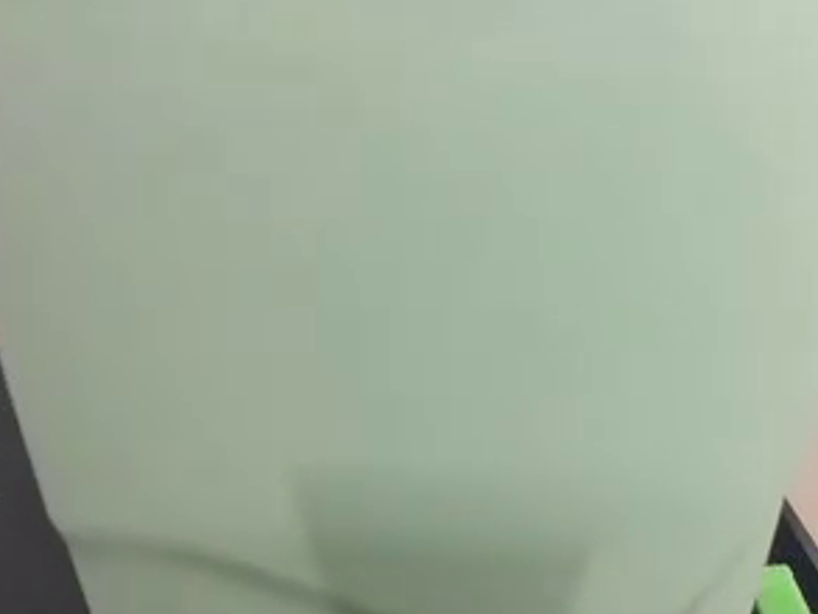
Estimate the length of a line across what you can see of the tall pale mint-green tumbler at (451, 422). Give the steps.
Real span ~ 6.4 cm
Endpoints: (23, 422), (811, 422)
Span in pixels = 811 - 23 = 788 px
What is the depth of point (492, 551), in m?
0.071
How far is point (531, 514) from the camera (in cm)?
7.0
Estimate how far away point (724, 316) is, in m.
0.067
